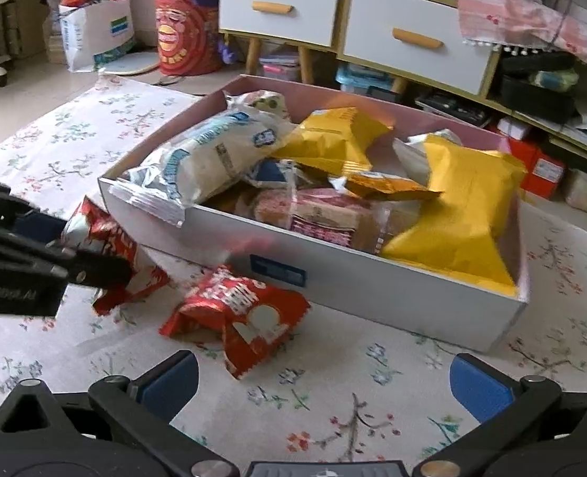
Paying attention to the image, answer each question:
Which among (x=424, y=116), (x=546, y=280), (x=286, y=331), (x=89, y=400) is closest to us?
(x=89, y=400)

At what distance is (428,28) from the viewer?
0.781m

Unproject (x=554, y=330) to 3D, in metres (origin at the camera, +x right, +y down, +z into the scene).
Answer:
(0.166, 0.057, 0.204)

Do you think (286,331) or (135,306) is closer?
(286,331)

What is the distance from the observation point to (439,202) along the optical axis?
189mm

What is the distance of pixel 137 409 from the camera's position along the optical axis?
0.073 metres

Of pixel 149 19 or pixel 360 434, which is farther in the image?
pixel 149 19

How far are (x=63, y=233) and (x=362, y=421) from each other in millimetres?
181

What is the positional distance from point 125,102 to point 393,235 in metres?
0.353

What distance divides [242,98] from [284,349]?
0.673ft

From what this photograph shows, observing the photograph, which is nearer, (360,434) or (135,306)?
(360,434)

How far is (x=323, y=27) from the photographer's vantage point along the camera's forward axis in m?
0.900

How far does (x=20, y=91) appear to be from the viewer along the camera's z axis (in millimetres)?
1305

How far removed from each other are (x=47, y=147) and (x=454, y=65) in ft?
2.768

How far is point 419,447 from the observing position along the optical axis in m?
0.153

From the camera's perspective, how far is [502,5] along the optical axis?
0.677 meters

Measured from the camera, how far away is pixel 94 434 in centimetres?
7.6

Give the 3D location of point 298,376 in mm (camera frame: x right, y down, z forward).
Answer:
(2, 66, 179)

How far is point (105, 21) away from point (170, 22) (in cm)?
37.8

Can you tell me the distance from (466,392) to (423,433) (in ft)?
0.223

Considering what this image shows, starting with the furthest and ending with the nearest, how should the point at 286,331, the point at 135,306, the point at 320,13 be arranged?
the point at 320,13
the point at 135,306
the point at 286,331

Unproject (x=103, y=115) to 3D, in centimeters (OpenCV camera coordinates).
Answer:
(-21.0, -13.7, 37.9)

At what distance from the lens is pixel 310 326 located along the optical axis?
200 millimetres
